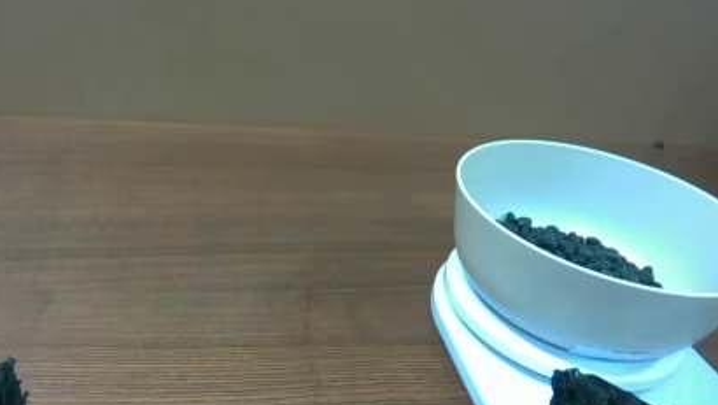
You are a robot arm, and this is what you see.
The camera is separated from the bowl at (613,248) by 0.407m.
The camera is separated from the scale at (685,391) by 0.330m.
The camera is separated from the surface at (204,211) by 0.448m.
The camera is separated from the surface at (191,255) by 0.395m.
